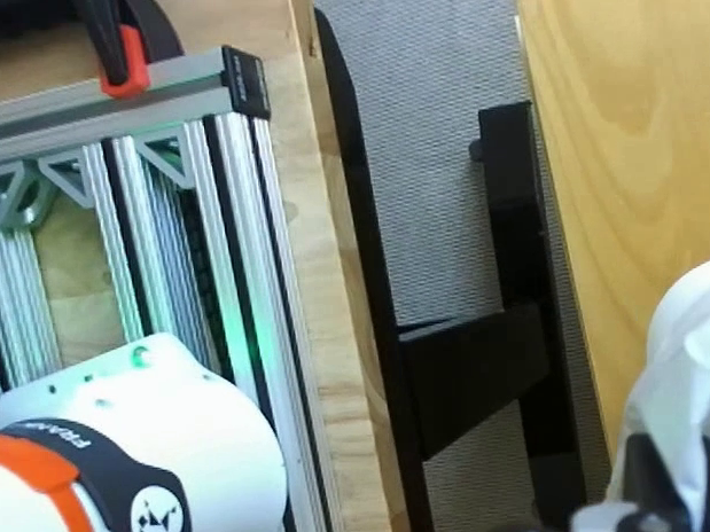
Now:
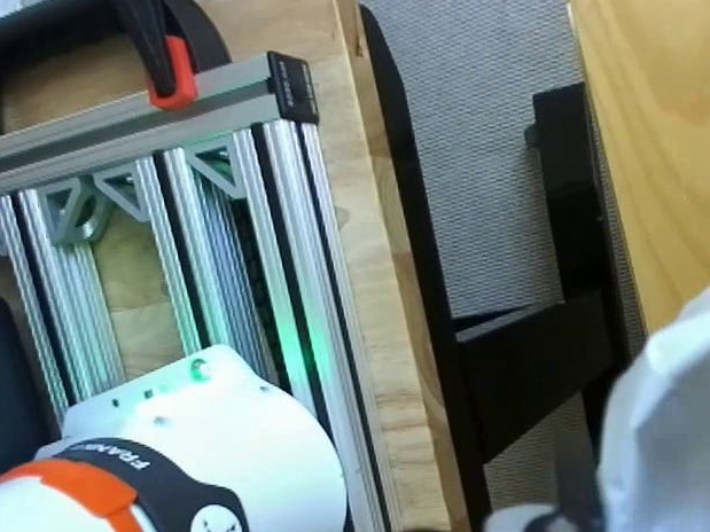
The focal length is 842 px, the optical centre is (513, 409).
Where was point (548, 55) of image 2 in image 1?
[495, 73]
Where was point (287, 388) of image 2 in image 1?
[230, 377]
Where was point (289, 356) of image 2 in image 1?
[233, 346]
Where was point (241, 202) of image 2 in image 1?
[190, 192]
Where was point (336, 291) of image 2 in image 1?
[283, 284]
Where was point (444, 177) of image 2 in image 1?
[388, 187]
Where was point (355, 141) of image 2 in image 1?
[305, 138]
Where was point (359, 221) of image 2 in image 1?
[308, 216]
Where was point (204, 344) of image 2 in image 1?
[147, 332]
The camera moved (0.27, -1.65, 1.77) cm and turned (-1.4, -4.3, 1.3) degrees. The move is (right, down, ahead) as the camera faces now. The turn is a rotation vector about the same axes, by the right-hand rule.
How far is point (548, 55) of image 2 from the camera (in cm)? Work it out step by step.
Same point in image 1: (495, 73)
Lens distortion: small
With the camera's turn undone = (495, 73) rotated by (1.4, 4.3, -1.3) degrees = (550, 48)
Shift in y = 48 - 55 = -7 px, too small to triangulate
Depth ≈ 115.6 cm
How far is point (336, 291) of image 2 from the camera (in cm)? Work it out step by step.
Same point in image 1: (283, 284)
Lens distortion: small
With the camera's turn undone = (283, 284) rotated by (1.4, 4.3, -1.3) degrees = (346, 270)
Shift in y = 270 - 291 = -21 px
Pixels from centre = 270 - 409 = -139 px
Depth = (focal length · move down - pixels from centre · move ahead) / shift = (842 · (-1.65) - (-139) · 1.77) / (-21) = (-1389.3 - (-246.03)) / (-21) = -1143.27 / (-21) = 54.4 cm
